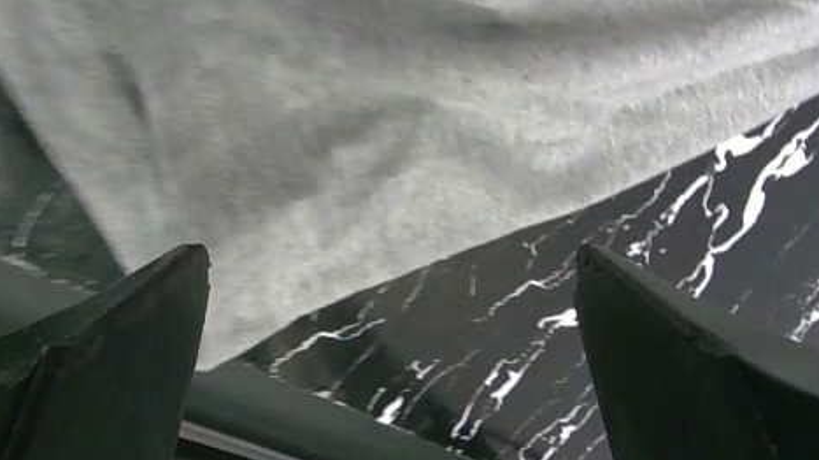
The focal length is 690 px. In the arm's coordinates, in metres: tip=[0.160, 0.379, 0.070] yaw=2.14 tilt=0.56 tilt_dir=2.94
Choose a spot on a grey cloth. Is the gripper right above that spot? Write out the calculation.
Grey cloth: at (339, 16)
Spot straight below the gripper: (312, 164)
Offset right in the image ~ 0.009 m
Offset up in the image ~ 0.042 m
Image right, in the arm's axes = (cos(yaw), sin(yaw)) = (cos(2.14), sin(2.14)) = (-0.539, 0.842)
Image up, in the arm's axes = (-sin(yaw), cos(yaw)) = (-0.842, -0.539)
Move = offset right * image right + offset up * image up = 0.009 * (-0.539, 0.842) + 0.042 * (-0.842, -0.539) = (-0.040, -0.015) m
Target = tip + move = (0.160, 0.379) + (-0.040, -0.015) = (0.120, 0.364) m
Distance to move = sqrt((-0.040)**2 + (-0.015)**2) = 0.043 m
Lined up (within 0.02 m)? 0.043 >= 0.02, so no
